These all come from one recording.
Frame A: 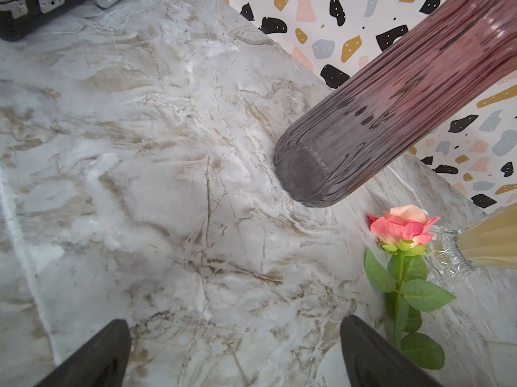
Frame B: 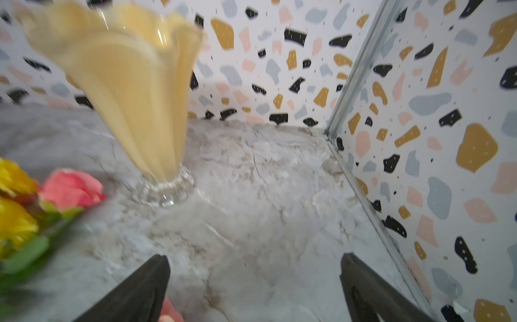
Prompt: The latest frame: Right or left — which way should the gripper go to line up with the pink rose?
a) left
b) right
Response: a) left

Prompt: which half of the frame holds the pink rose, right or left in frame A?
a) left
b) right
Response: b) right

